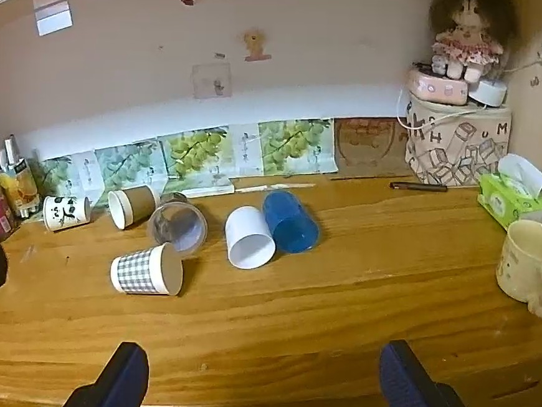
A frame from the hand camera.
real length of the blue cup at [291, 228], in cm? Round it. 11
the white cup at [247, 233], width
I need it in cm. Round it. 6
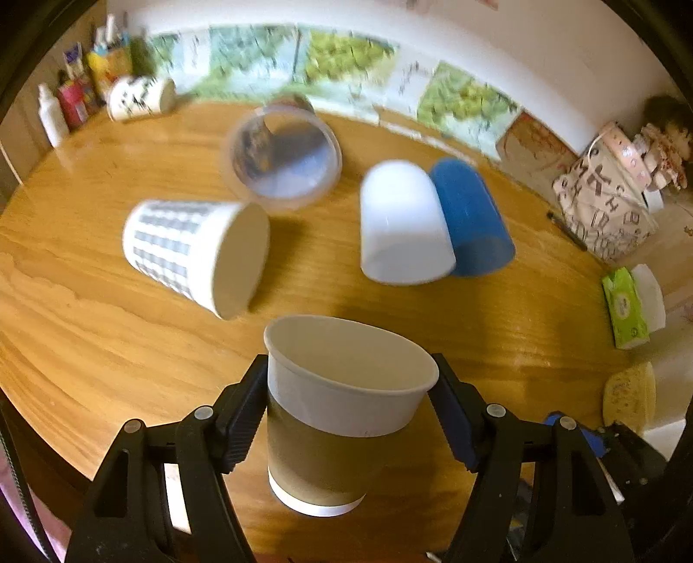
the white plastic cup at [405, 237], width
I need it in cm. Round it. 6
